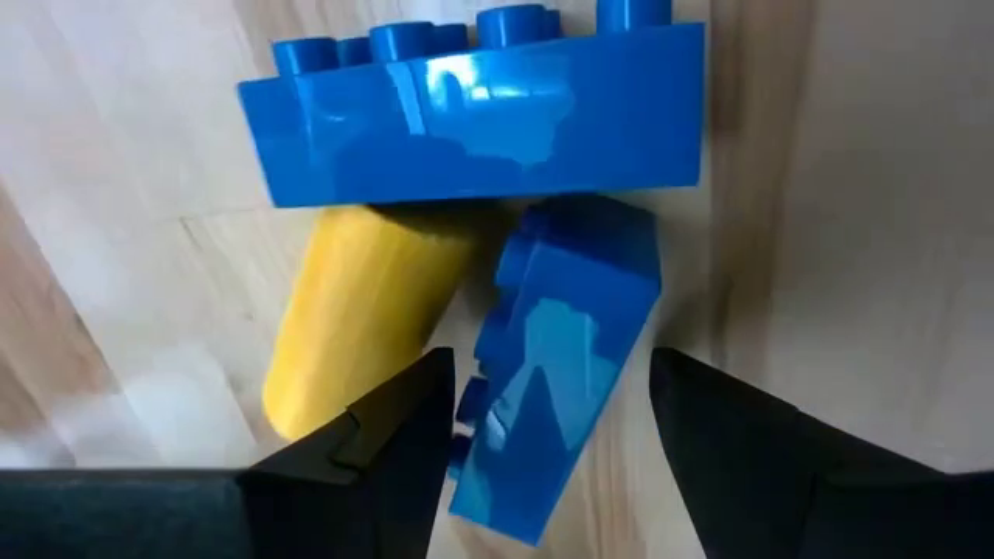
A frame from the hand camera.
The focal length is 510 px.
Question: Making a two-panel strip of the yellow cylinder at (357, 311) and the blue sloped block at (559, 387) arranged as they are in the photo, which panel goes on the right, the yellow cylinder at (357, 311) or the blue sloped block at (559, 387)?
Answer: the blue sloped block

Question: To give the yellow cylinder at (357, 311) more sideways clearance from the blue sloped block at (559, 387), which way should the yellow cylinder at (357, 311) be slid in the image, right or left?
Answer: left

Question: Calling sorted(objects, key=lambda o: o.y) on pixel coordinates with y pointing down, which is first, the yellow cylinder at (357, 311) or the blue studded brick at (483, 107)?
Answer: the blue studded brick

